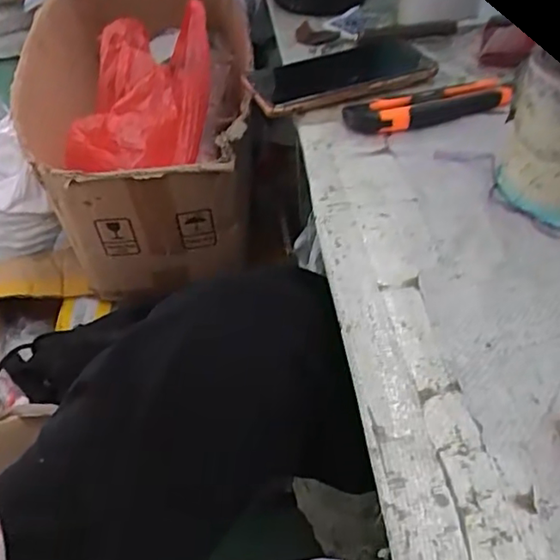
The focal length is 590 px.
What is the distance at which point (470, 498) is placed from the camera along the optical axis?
0.263 meters

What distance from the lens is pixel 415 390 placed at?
0.304 m

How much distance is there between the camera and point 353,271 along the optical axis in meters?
0.366

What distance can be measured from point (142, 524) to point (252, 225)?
0.512 metres

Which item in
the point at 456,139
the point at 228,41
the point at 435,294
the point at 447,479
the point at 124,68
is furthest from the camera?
the point at 228,41

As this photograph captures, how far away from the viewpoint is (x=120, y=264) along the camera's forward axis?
73.3 cm

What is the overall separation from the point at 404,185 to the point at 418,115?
0.082m

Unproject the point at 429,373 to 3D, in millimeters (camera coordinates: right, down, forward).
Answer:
(78, 49, 311)

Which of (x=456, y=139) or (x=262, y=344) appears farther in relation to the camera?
(x=456, y=139)

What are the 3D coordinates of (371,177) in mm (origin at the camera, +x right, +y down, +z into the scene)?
(67, -75, 432)

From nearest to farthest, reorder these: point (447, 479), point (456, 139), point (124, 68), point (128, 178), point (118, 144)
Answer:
point (447, 479)
point (456, 139)
point (128, 178)
point (118, 144)
point (124, 68)

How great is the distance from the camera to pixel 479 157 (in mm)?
439

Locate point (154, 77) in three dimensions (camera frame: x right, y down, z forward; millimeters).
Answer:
(-160, -257, 755)

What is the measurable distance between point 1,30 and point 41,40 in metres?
1.365

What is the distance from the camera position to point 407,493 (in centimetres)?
26.7

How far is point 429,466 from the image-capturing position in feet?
0.903

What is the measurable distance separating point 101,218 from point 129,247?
0.180 feet

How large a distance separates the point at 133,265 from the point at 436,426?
1.718 feet

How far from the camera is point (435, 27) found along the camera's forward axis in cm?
56.8

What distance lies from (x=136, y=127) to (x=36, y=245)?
1.019 feet

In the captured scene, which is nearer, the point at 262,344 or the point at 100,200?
the point at 262,344

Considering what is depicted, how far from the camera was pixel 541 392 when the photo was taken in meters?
0.306

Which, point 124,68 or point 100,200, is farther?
point 124,68
